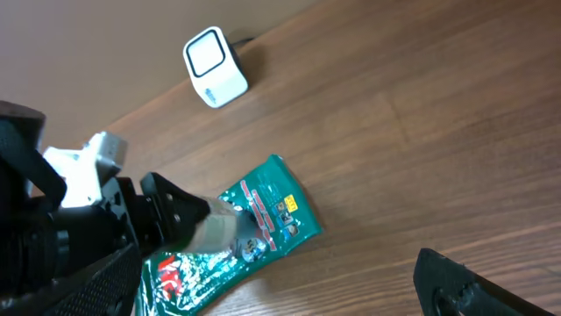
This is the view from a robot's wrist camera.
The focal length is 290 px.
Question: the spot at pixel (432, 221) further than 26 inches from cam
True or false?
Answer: False

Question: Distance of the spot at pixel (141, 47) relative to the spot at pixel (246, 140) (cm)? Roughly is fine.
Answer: 33 centimeters

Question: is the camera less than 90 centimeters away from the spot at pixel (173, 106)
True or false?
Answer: True

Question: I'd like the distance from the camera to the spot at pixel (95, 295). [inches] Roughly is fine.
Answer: 3 inches

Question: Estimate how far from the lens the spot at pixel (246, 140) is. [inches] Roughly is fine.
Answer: 19 inches

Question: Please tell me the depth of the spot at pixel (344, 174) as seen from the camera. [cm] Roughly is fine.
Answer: 36 centimeters

